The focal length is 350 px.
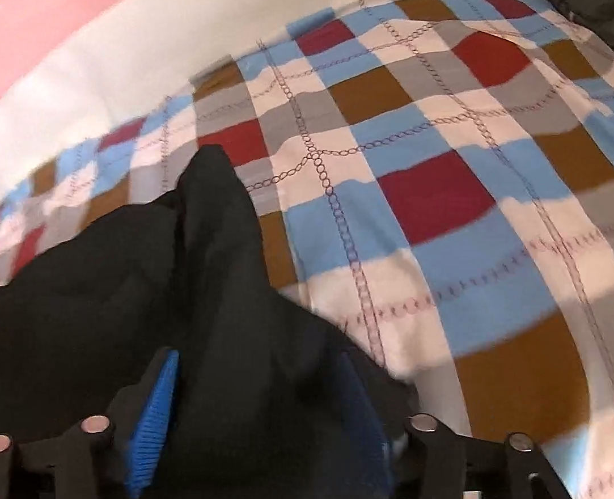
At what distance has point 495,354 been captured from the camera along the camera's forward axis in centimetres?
16.8

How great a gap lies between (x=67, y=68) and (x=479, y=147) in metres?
0.519

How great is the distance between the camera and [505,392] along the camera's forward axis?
0.153m

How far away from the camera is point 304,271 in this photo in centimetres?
23.8

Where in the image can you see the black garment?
(78,318)

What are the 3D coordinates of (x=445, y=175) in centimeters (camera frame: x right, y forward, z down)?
(10.6, 24.7, -5.6)

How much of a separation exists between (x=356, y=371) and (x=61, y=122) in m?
0.560

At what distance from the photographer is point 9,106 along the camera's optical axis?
36.5cm

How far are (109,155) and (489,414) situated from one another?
0.480 meters

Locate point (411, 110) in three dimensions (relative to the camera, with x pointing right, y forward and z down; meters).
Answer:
(0.100, 0.299, -0.128)

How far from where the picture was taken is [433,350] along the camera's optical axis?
18.4cm

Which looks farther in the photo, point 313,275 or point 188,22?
point 188,22

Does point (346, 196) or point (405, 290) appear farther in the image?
point (346, 196)

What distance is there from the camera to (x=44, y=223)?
36.5 centimetres

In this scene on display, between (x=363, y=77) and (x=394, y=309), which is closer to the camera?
(x=394, y=309)

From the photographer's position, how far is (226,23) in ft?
1.289

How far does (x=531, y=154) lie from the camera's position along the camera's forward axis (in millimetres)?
240

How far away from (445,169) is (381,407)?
0.701 feet
